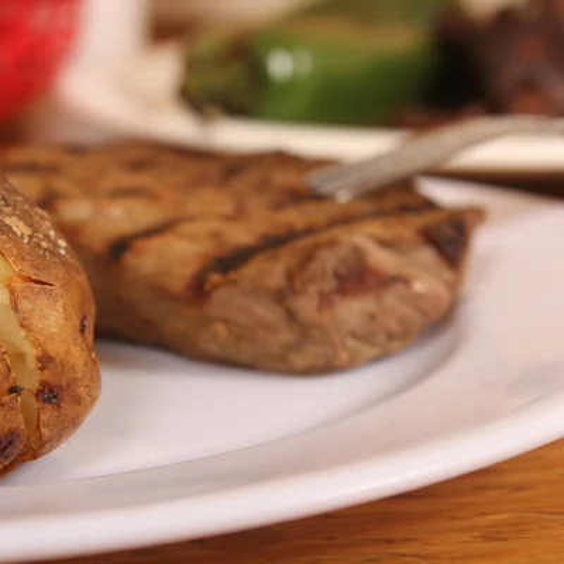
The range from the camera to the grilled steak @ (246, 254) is 43.5 cm.
